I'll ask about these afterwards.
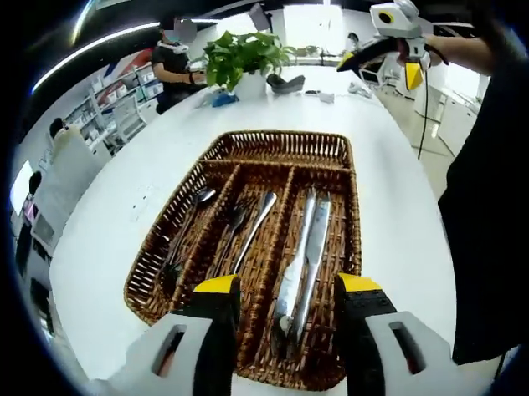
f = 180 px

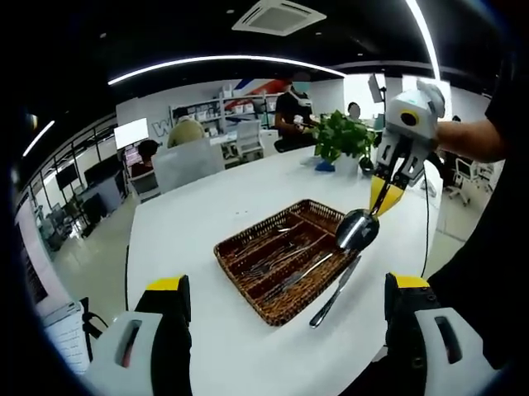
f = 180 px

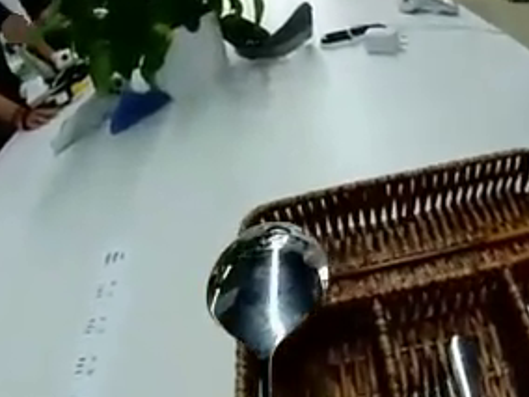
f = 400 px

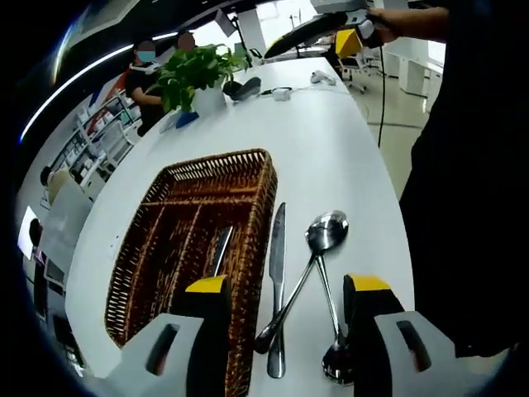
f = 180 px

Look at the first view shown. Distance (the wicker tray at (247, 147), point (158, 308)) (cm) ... 33.0
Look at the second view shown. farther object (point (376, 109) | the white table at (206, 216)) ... point (376, 109)
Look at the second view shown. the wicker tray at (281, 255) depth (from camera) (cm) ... 43.6
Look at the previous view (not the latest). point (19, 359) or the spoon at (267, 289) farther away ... point (19, 359)
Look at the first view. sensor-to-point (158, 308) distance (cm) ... 17.0
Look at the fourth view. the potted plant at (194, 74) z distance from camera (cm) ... 40.1
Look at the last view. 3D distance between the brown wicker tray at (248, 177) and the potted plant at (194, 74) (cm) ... 45.9
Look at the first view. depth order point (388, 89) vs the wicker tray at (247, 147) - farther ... point (388, 89)
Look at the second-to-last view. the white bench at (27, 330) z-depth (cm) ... 34.8
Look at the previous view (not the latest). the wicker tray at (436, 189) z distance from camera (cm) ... 28.4
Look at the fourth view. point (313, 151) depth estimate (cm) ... 31.0
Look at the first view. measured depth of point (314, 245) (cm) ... 20.3
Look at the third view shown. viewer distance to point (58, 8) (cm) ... 47.5
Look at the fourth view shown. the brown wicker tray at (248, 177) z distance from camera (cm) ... 29.5
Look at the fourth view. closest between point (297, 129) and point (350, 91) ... point (297, 129)
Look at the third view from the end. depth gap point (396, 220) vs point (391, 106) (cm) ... 34.4
